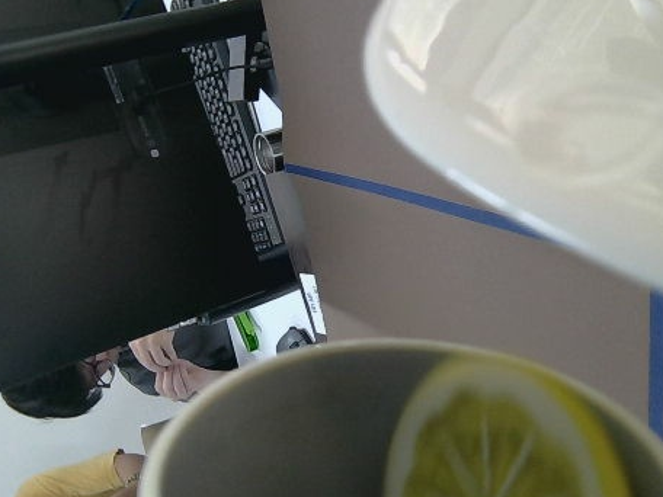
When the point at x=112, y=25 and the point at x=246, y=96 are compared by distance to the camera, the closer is the point at x=112, y=25.
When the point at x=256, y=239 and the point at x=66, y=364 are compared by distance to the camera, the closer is the point at x=66, y=364.
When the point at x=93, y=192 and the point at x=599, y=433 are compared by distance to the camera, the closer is the point at x=599, y=433.
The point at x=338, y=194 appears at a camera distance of 60.9cm.
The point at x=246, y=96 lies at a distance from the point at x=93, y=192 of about 22.4cm.
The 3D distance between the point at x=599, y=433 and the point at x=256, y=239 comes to 66.1cm.
